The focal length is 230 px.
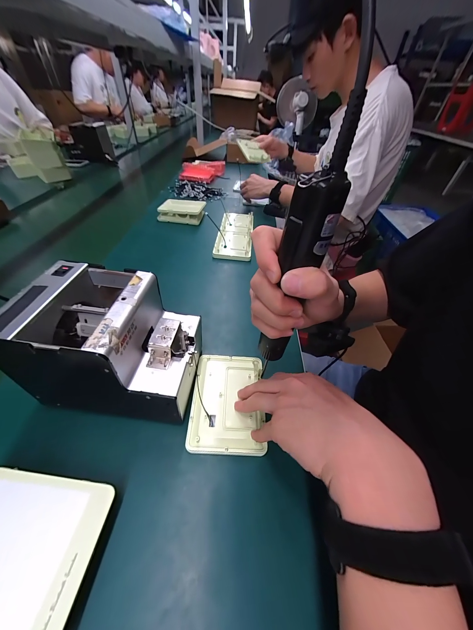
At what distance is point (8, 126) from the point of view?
112.5 centimetres

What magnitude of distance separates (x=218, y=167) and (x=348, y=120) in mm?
1170

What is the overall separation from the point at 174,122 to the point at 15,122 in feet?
4.849

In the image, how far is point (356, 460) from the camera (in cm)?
14.6

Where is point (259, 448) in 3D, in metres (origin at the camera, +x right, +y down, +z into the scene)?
(0.028, 0.162, 0.272)

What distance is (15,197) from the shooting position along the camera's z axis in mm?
1007

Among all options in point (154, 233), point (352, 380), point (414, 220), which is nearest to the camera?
point (352, 380)

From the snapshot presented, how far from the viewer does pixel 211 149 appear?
124.8 cm

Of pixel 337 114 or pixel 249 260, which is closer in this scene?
pixel 249 260

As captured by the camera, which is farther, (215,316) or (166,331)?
(215,316)

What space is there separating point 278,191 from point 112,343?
0.685 meters

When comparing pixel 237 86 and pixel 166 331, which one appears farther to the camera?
pixel 237 86

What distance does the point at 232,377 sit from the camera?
329 millimetres

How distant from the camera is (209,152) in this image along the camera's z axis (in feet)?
4.128

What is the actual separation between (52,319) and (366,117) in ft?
2.529

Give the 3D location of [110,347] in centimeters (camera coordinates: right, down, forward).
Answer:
(-11.3, 2.9, 20.1)

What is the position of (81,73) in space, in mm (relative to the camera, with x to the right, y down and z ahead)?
(-1160, -1802, 1681)

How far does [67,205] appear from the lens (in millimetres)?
855

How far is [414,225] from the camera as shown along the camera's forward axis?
157.6 centimetres

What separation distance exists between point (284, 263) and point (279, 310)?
0.043 m

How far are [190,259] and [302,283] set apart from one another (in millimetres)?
461

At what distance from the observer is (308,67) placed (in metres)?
0.635

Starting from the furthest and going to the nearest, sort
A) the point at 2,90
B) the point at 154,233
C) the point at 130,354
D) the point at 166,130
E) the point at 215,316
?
1. the point at 166,130
2. the point at 2,90
3. the point at 154,233
4. the point at 215,316
5. the point at 130,354
